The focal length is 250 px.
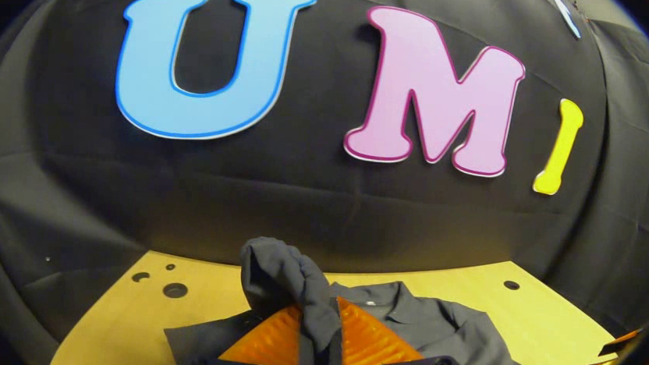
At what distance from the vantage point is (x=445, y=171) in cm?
42.8

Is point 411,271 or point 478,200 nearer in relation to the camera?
point 478,200

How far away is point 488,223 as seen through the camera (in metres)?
0.505

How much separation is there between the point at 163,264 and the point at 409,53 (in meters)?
0.697

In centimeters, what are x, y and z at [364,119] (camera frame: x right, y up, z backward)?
(6.3, 11.3, -37.9)

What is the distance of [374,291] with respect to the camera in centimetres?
49.1

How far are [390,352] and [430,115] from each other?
0.398m

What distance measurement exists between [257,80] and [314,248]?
1.228 ft

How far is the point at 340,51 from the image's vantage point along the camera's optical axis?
336mm

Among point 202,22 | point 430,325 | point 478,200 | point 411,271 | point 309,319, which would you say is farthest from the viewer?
point 411,271

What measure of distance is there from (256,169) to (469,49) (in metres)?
0.465

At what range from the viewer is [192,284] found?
1.395 feet

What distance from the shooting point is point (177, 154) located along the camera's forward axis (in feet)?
1.197

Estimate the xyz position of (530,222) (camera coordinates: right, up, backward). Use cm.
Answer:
(58.7, -12.4, -52.4)

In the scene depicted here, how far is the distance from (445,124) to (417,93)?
8.1 centimetres

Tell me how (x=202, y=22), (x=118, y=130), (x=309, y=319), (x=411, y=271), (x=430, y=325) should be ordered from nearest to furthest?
1. (x=309, y=319)
2. (x=202, y=22)
3. (x=118, y=130)
4. (x=430, y=325)
5. (x=411, y=271)

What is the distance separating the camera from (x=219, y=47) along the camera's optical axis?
0.307 m

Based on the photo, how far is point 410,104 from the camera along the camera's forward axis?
375mm

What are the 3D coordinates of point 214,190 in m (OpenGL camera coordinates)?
(-0.194, -0.015, -0.408)

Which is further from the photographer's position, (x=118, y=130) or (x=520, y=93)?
(x=520, y=93)

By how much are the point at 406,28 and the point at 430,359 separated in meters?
0.460

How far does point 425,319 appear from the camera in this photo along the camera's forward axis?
0.383m
